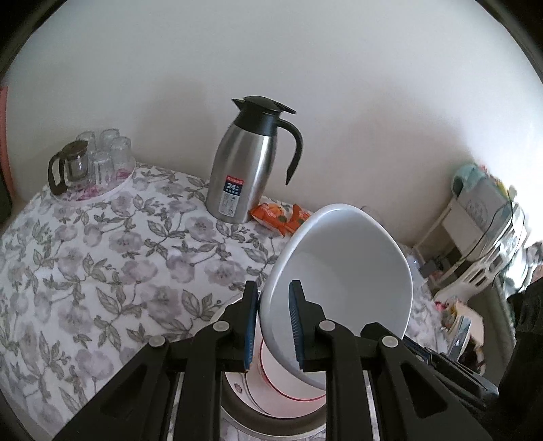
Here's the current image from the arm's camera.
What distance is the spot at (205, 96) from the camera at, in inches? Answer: roughly 16.8 in
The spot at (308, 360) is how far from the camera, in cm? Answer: roughly 6.3 cm
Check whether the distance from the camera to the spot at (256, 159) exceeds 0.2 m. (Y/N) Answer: Y
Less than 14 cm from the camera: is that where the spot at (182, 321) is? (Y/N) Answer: N
